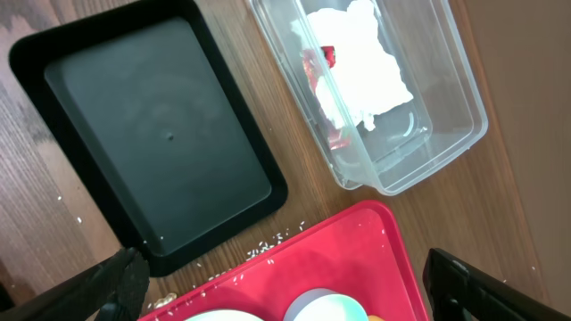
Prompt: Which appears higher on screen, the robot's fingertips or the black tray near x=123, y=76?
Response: the black tray near x=123, y=76

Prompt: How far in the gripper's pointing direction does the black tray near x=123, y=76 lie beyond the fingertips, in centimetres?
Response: 26.6 centimetres

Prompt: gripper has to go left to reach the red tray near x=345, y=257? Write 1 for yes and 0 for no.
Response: 0

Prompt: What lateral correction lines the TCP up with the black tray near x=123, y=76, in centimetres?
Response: 18.5 centimetres left

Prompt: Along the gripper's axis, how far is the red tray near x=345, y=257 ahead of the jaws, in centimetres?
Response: 24.6 centimetres

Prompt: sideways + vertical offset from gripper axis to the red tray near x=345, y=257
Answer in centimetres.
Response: 8.7 centimetres right / 23.9 centimetres down

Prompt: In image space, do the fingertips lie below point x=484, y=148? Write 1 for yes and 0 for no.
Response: 1

